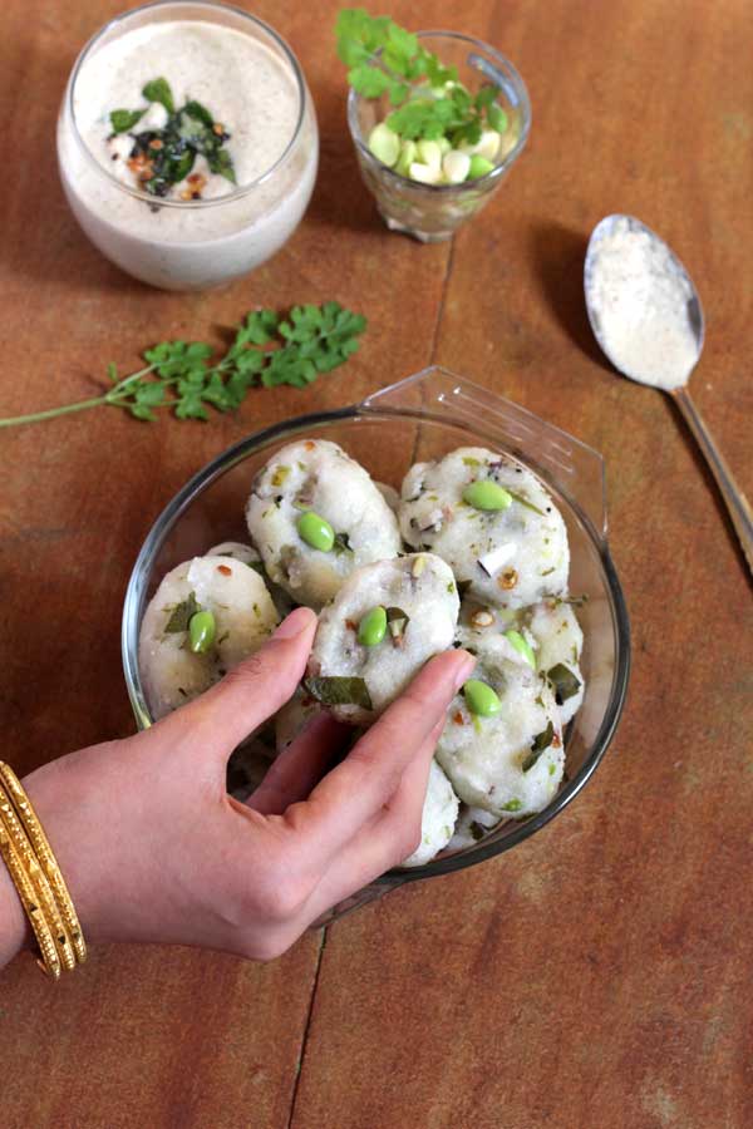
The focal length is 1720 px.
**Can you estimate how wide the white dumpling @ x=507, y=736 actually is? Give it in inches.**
Close to 1.6 inches.

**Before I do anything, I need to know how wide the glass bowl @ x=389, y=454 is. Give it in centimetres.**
Roughly 16.6 centimetres.

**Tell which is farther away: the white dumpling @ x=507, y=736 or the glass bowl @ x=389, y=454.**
The glass bowl is farther.

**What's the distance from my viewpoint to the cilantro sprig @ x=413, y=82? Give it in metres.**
Roughly 0.700 metres from the viewpoint.

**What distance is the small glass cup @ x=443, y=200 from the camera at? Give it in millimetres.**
That's 680 millimetres.

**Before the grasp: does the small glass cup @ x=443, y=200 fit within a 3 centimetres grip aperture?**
no

